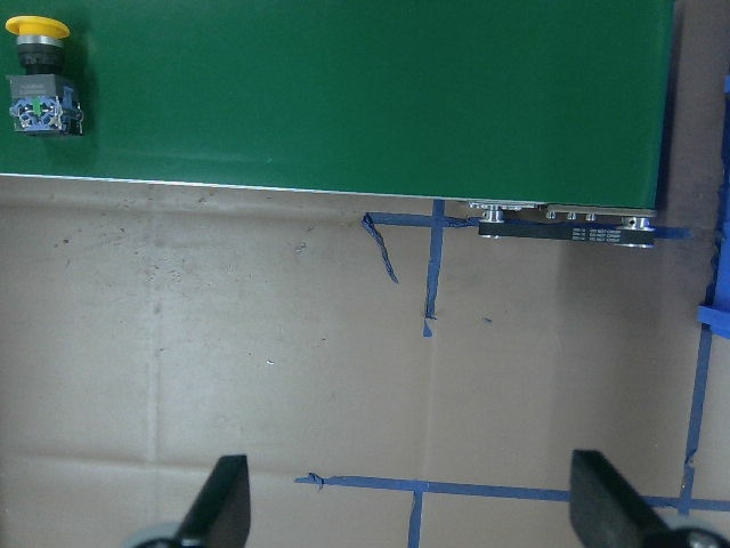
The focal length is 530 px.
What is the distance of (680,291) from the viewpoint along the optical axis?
1.498 feet

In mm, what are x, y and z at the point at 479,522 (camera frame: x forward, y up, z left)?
(484, -227, -103)

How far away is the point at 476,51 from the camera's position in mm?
379

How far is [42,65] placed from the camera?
0.380m

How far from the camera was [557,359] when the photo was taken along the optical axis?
1.532 feet

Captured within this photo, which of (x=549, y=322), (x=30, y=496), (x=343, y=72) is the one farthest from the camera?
(x=30, y=496)

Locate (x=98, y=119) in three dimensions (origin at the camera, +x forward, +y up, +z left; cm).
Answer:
(39.5, 11.6, 20.1)

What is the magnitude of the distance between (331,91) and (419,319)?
0.205 metres

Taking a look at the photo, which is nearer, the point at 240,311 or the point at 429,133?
the point at 429,133

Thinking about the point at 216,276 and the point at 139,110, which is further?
the point at 216,276

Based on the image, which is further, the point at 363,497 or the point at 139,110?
the point at 363,497

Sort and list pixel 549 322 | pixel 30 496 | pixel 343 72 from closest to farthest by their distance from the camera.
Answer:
1. pixel 343 72
2. pixel 549 322
3. pixel 30 496

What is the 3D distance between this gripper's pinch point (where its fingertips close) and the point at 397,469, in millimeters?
345

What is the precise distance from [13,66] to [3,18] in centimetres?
3.6

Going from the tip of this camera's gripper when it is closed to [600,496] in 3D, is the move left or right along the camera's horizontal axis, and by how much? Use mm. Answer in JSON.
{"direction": "right", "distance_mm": 43}

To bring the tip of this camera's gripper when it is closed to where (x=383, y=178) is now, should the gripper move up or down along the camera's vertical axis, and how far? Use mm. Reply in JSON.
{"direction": "up", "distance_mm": 127}

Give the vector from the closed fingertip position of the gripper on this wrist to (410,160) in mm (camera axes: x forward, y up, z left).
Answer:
(226, 140, -19)

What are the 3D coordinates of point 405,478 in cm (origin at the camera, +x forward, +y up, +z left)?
(48.4, -18.7, -3.5)

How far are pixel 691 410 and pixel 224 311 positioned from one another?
424mm

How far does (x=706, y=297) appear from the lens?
45.6 cm

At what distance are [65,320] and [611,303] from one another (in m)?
0.488

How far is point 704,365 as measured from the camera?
0.462 meters

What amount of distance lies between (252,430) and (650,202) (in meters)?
0.380

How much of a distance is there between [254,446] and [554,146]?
14.22 inches

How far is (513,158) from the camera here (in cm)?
38.3

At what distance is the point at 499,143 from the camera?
0.383m

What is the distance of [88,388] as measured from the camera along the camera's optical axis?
48.8 cm
